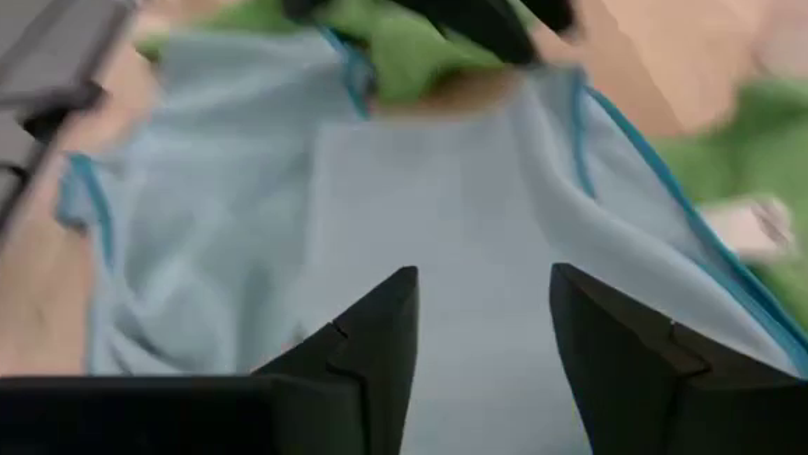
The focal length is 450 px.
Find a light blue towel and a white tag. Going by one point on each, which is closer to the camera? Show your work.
Light blue towel: pixel (267, 198), depth ~ 24.3 cm
White tag: pixel (749, 221), depth ~ 17.9 cm
Comparison: 17.9 < 24.3
Closer to the camera: white tag
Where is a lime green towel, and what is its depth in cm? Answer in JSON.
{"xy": [780, 151], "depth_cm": 22.3}
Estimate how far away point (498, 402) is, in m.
0.167
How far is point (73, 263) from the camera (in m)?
0.257
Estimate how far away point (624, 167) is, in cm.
22.1
